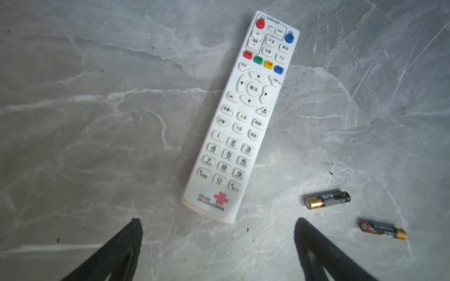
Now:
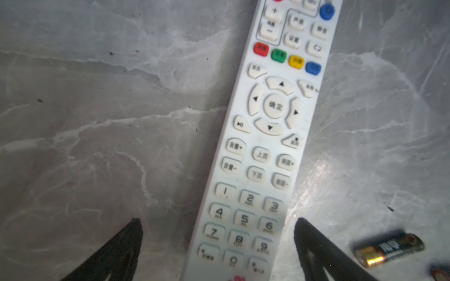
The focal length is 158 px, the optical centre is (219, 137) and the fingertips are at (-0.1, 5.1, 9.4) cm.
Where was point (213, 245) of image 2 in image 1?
[207, 169]
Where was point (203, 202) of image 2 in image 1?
[203, 142]
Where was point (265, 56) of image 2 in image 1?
[250, 59]
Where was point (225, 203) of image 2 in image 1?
[217, 143]
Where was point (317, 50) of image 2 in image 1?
[281, 59]
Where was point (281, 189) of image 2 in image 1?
[253, 140]
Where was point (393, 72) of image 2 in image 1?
[335, 81]
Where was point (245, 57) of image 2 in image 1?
[238, 58]
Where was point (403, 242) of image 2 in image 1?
[336, 194]
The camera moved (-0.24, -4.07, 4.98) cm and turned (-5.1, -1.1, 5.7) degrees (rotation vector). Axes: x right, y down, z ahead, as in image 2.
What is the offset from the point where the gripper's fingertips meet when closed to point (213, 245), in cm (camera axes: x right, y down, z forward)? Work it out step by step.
Same point in image 1: (207, 169)
Lens distortion: small
Without the rotation = (207, 169) rotated by (5.1, 1.1, -5.7) degrees = (213, 155)
Parallax in y = 155 - 245 = -90 px
Pixels from centre = 155 - 137 = 18 px
Depth = (focal length * move down - pixels from centre * move ahead) / parallax = (158 * (-4.07) - 18 * 4.98) / (-90) = (-643.06 - 89.64) / (-90) = -732.7 / (-90) = 8.1 cm
Right of the camera: about -0.3 cm
Down from the camera: about 5.2 cm
From the fingertips = (right, down, depth) - fingertips = (-0.3, 5.2, 8.1) - (-0.1, 5.1, 9.4) = (-0.2, 0.1, -1.3) cm
If I closed now, would that point be between the fingertips? yes
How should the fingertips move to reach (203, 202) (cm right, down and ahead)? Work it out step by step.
Same point in image 1: (203, 142)
Lens distortion: small
Without the rotation = (203, 142) rotated by (5.1, 1.1, -5.7) degrees = (206, 129)
Parallax in y = 129 - 202 = -73 px
Pixels from centre = 129 - 137 = -8 px
Depth = (focal length * move down - pixels from centre * move ahead) / parallax = (158 * (-4.07) - (-8) * 4.98) / (-73) = (-643.06 - (-39.84)) / (-73) = -603.22 / (-73) = 8.3 cm
Right of the camera: about -0.8 cm
Down from the camera: about 3.2 cm
From the fingertips = (right, down, depth) - fingertips = (-0.8, 3.2, 8.3) - (-0.1, 5.1, 9.4) = (-0.7, -1.9, -1.1) cm
If I closed now, would that point be between the fingertips? no
